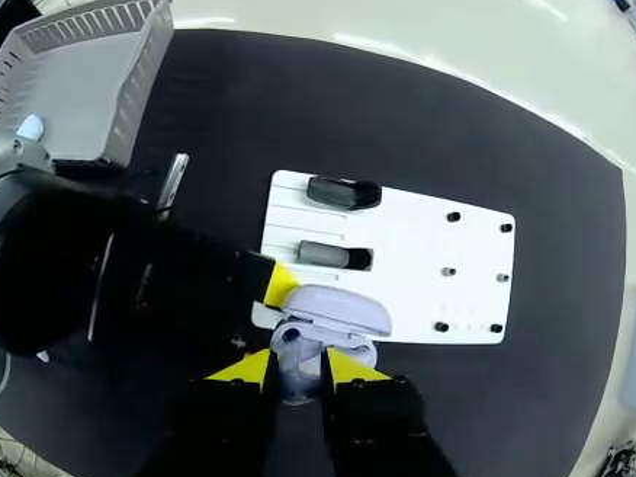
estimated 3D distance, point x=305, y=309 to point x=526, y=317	347 millimetres
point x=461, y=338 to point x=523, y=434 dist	225 millimetres
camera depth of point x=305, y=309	122 millimetres
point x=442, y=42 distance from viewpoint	355 millimetres
